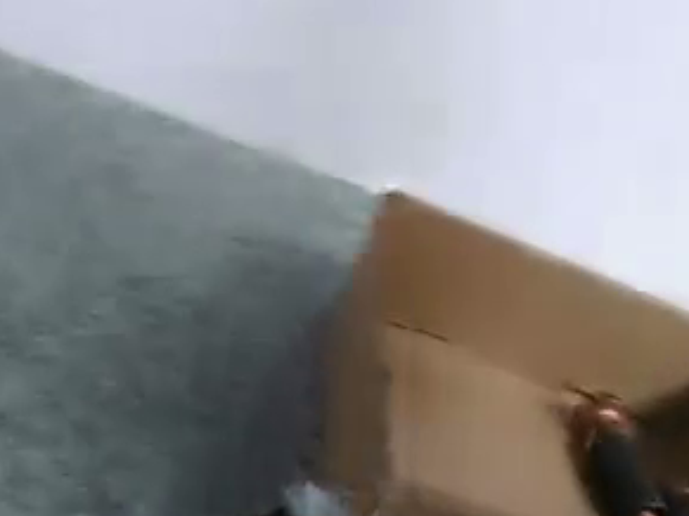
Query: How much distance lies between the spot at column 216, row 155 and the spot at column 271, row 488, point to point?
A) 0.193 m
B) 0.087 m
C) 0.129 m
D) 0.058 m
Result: A
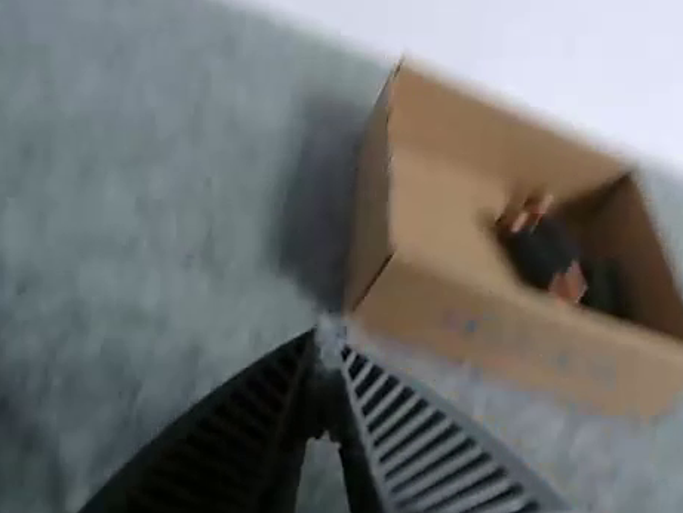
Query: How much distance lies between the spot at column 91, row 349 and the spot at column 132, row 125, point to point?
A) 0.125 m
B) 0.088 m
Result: A
